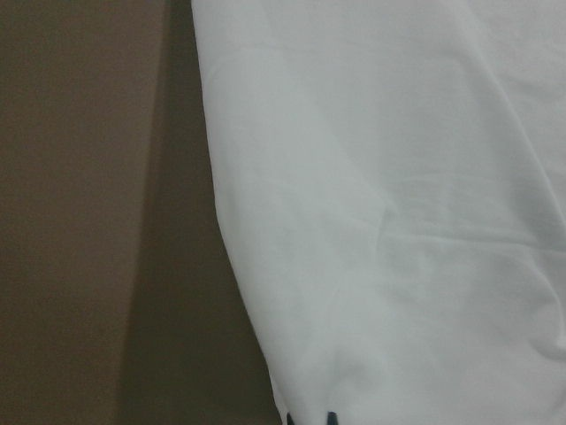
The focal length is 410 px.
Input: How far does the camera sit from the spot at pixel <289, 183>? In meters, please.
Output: 0.205
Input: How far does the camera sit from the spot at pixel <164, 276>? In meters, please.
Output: 0.188
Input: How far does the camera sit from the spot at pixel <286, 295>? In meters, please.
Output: 0.186
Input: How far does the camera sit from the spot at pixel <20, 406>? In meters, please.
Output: 0.159
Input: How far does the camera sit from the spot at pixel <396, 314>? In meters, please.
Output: 0.224
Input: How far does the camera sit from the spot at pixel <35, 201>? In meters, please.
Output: 0.174
